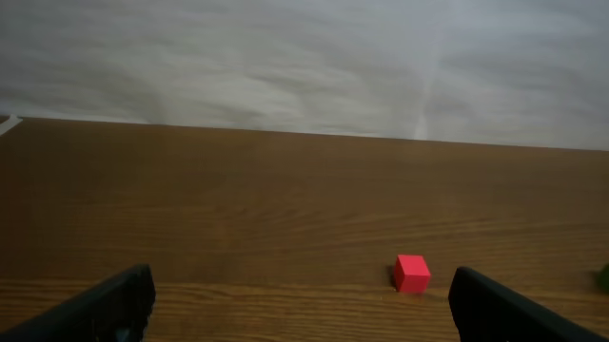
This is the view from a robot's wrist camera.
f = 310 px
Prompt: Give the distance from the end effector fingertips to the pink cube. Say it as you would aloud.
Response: twenty-four centimetres

